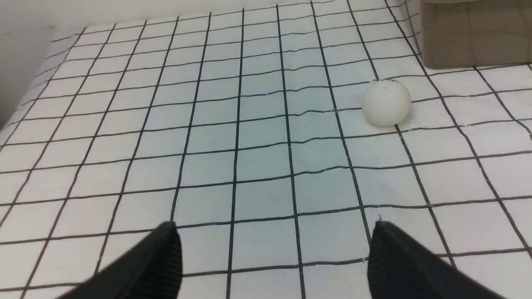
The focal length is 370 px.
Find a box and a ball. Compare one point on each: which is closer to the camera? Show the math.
Box: pixel (474, 37), depth: about 34.3 cm
Ball: pixel (387, 103), depth: about 31.1 cm
Depths: 31.1 < 34.3
Answer: ball
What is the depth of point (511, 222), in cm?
25.6
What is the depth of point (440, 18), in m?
0.327
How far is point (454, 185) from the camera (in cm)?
28.3
